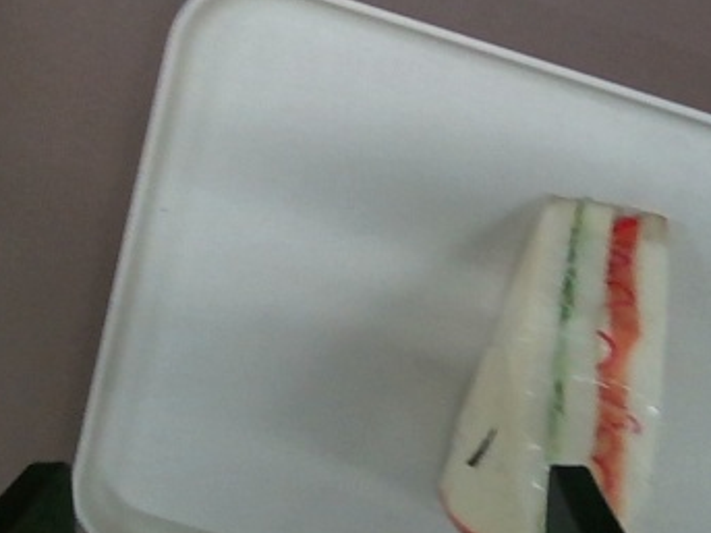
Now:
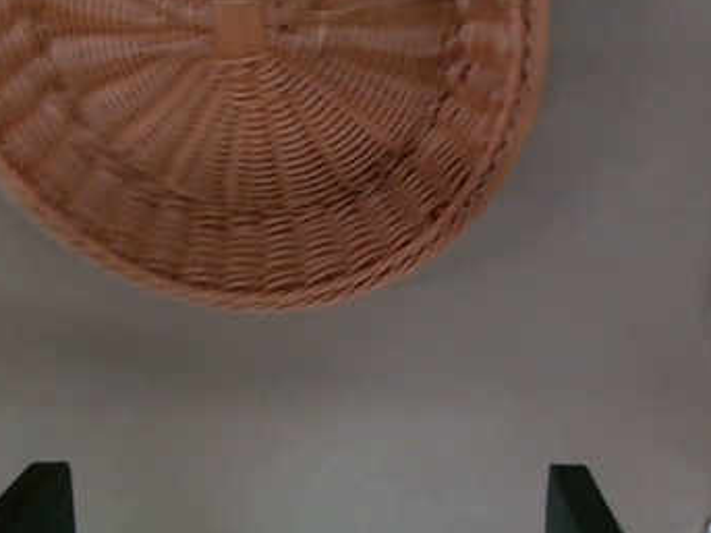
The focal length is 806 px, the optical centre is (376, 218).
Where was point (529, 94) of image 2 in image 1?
out of view
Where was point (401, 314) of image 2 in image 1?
out of view
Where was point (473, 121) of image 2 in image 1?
out of view
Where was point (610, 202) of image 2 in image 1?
out of view
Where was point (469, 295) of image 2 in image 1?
out of view
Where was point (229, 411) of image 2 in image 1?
out of view
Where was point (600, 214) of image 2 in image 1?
out of view
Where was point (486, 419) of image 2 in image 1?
out of view
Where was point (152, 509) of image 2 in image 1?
out of view
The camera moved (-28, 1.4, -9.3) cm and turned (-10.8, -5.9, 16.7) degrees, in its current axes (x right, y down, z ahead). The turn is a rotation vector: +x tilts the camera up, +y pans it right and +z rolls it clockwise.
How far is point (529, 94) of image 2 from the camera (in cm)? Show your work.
In image 1: out of view, so can't triangulate
Depth ~ 37.2 cm
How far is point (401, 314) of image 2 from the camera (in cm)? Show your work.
In image 1: out of view, so can't triangulate
Depth ~ 50.2 cm
